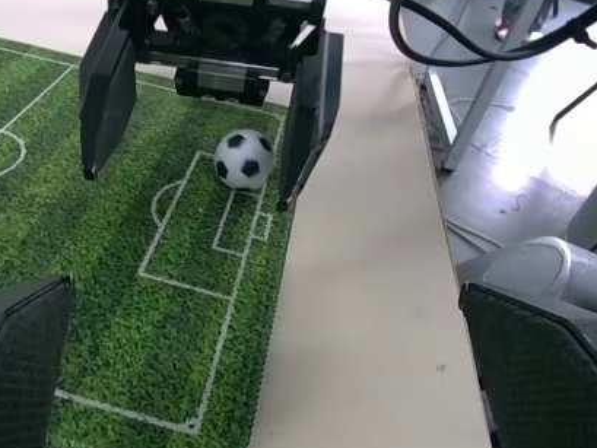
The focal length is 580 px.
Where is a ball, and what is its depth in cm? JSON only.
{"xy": [244, 156], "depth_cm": 20.8}
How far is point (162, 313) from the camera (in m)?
0.165
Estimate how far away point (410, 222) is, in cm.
23.0
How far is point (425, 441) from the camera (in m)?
0.154
